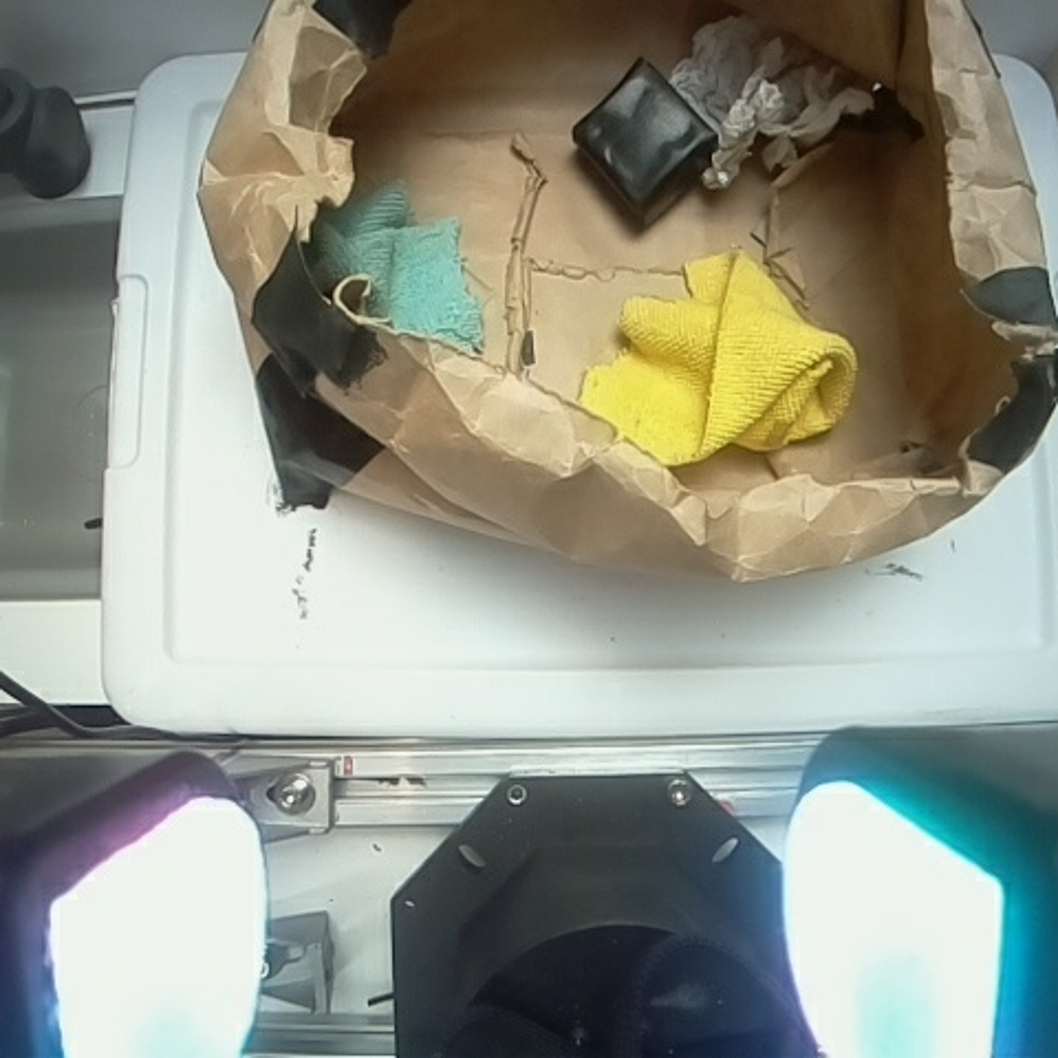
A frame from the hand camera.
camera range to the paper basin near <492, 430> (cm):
18
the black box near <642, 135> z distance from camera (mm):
278
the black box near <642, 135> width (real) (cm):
5
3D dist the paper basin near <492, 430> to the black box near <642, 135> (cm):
17
